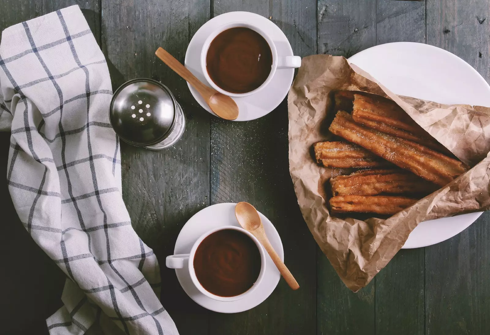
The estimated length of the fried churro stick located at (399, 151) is 0.172m.
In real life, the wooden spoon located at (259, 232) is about 0.135m long.
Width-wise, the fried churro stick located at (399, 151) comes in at 0.033m.
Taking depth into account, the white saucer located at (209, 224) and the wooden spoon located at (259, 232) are 0.067m apart.
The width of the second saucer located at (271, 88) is 0.144m.
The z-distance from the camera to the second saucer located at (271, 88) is 0.550m.
